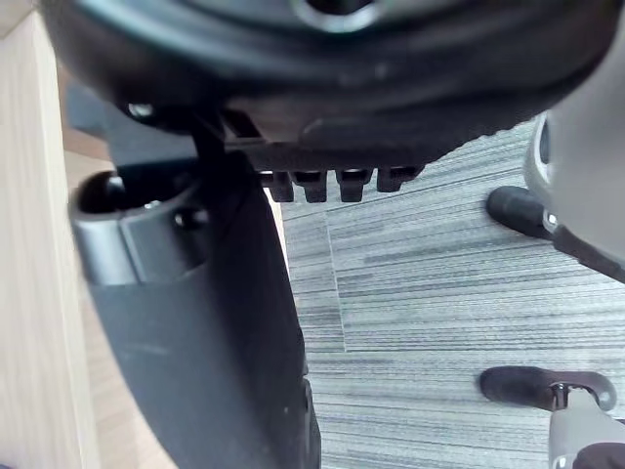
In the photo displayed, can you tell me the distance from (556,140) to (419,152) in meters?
0.127

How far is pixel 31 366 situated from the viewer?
0.978 ft

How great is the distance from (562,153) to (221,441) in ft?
0.621

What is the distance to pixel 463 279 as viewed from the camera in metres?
0.569

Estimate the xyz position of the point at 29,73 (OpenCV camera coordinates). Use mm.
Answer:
(-319, -182, 314)

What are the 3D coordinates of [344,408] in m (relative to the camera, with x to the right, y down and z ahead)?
(0.056, 0.379, 0.657)

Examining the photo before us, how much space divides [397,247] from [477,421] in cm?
35.9

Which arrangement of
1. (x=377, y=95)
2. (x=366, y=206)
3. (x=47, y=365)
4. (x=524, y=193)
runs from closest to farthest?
(x=377, y=95) → (x=47, y=365) → (x=524, y=193) → (x=366, y=206)

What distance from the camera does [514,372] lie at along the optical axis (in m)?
0.517

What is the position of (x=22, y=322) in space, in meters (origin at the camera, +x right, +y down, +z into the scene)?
(-0.314, 0.089, 0.306)

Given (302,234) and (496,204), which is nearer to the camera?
(496,204)

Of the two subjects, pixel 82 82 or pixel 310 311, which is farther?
pixel 310 311

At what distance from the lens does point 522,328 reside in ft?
1.741

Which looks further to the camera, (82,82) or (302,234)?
(302,234)

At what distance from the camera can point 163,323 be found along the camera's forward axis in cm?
5.3

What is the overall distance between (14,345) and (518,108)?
0.470 metres

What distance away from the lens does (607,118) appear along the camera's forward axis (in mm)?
115

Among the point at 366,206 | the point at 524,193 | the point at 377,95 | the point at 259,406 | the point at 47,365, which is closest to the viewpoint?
the point at 377,95

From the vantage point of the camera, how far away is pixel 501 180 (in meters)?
0.547

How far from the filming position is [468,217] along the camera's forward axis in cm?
56.7

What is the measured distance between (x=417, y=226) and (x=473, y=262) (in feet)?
0.404

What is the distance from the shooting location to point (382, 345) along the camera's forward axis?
0.627 metres

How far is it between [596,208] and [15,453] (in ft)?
1.879
